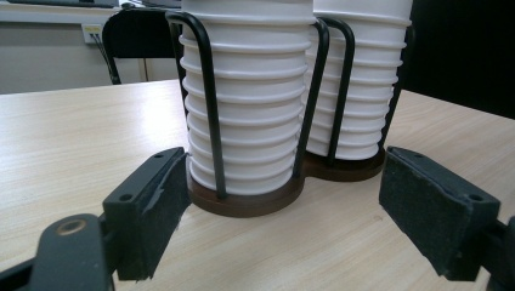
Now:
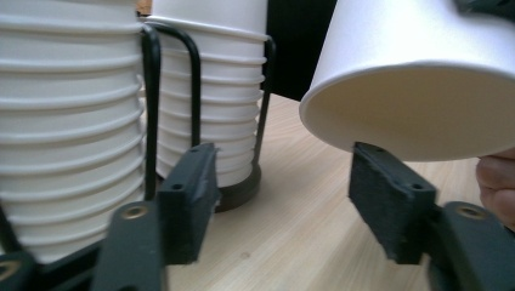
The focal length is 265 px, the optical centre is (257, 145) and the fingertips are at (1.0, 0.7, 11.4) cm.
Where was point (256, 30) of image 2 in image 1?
[402, 16]
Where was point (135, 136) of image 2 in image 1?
[298, 107]
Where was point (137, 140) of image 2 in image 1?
[299, 110]
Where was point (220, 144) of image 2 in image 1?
[358, 121]
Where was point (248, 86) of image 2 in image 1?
[388, 69]
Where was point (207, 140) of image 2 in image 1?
[347, 115]
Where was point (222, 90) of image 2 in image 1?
[367, 72]
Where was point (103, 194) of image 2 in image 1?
[274, 150]
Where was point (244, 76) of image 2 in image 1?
[386, 60]
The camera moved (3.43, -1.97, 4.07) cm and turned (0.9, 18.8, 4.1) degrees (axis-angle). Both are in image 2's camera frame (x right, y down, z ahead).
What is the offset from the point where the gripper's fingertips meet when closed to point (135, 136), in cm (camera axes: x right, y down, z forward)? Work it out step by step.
Same point in image 1: (298, 107)
Lens distortion: small
With the camera's turn undone = (298, 107) rotated by (-0.9, -18.8, -4.1) degrees = (208, 111)
Parallax in x = 208 - 135 = 73 px
Pixels from centre = 208 - 257 = -49 px
Depth = (focal length * move right - pixels from centre * move ahead) / parallax = (265 * 3.43 - (-49) * 4.07) / 73 = (908.95 - (-199.43)) / 73 = 1108.38 / 73 = 15.2 cm
Right of the camera = (x - centre x) * depth / focal length = (135 - 257) * 15.2 / 265 = -7.0 cm
Down from the camera = (y - centre y) * depth / focal length = (136 - 145) * 15.2 / 265 = -0.5 cm
Offset = (right, down, depth) - fingertips = (-7.0, -0.5, 15.2) - (1.0, 0.7, 11.4) = (-8.0, -1.2, 3.8) cm
Between the fingers? no
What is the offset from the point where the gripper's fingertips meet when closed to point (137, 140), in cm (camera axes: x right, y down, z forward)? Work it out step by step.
Same point in image 1: (299, 110)
Lens distortion: small
With the camera's turn undone = (299, 110) rotated by (-0.9, -18.8, -4.1) degrees = (209, 114)
Parallax in x = 209 - 137 = 72 px
Pixels from centre = 209 - 257 = -48 px
Depth = (focal length * move right - pixels from centre * move ahead) / parallax = (265 * 3.43 - (-48) * 4.07) / 72 = (908.95 - (-195.36)) / 72 = 1104.31 / 72 = 15.3 cm
Right of the camera = (x - centre x) * depth / focal length = (137 - 257) * 15.3 / 265 = -6.9 cm
Down from the camera = (y - centre y) * depth / focal length = (140 - 145) * 15.3 / 265 = -0.3 cm
Offset = (right, down, depth) - fingertips = (-6.9, -0.3, 15.3) - (1.0, 0.7, 11.4) = (-7.9, -1.0, 3.9) cm
Between the fingers? no
